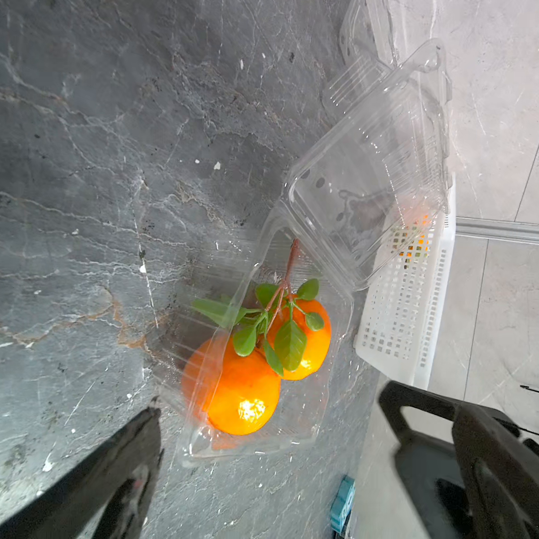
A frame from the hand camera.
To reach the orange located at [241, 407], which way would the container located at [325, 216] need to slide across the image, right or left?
Left
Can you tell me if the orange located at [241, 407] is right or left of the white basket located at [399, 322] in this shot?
Left
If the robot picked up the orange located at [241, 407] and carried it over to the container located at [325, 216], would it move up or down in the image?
Up
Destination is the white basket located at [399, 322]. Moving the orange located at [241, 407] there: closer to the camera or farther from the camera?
Farther
